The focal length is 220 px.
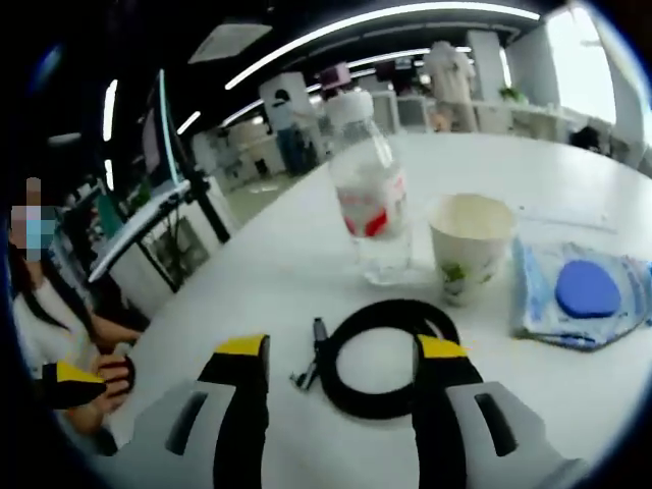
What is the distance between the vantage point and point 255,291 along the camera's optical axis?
0.256 meters

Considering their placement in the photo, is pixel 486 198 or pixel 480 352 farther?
pixel 486 198

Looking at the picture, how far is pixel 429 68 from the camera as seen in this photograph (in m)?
1.545

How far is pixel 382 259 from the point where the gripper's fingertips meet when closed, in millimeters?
79

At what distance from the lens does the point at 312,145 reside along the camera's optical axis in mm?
3252

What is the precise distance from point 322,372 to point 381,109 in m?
1.392

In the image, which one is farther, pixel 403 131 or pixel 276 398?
pixel 403 131

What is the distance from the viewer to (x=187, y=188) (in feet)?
1.055

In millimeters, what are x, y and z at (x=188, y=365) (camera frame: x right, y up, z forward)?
(-171, -142, 178)

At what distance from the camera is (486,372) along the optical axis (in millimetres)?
109

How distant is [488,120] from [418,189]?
273.0 cm

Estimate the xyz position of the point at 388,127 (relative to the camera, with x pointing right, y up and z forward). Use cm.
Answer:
(34.1, 74.9, 123.1)

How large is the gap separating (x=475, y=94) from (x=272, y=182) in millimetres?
4850

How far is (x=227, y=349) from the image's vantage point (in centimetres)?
8.6

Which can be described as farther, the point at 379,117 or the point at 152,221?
the point at 379,117

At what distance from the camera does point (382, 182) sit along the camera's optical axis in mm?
147

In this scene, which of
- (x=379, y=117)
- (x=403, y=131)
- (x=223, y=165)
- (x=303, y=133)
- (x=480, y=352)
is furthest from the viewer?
(x=223, y=165)

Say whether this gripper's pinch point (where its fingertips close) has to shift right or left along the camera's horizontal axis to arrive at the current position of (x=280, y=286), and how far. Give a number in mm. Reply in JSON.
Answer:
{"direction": "left", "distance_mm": 78}

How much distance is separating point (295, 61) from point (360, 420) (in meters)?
5.837

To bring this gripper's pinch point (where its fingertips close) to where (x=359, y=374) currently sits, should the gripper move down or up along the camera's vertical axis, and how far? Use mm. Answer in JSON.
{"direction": "down", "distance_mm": 46}

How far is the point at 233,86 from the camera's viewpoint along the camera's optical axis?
12.040 feet

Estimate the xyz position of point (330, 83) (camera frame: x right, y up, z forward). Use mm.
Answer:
(-83, 2411, 2601)

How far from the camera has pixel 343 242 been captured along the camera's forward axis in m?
0.289

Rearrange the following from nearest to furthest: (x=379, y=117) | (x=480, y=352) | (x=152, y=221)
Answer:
(x=480, y=352) < (x=152, y=221) < (x=379, y=117)

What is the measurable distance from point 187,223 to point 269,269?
5.310 ft

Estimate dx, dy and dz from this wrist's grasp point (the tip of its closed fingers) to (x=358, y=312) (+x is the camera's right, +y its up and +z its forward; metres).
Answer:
(0.008, -0.006, 0.057)

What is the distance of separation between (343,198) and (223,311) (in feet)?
0.679
